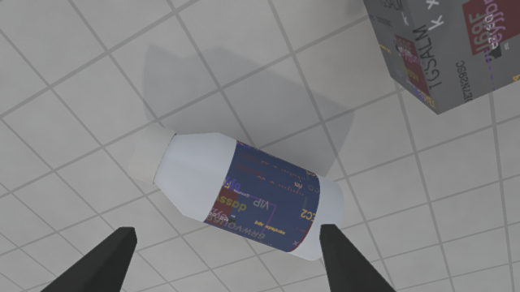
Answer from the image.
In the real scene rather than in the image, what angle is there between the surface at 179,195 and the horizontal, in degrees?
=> Around 28°
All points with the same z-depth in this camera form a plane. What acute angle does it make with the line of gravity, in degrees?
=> Around 60°
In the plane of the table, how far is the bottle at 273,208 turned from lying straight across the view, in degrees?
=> Around 25°
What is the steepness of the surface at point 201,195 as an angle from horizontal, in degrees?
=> Around 13°
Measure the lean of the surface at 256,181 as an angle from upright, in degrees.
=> Around 38°
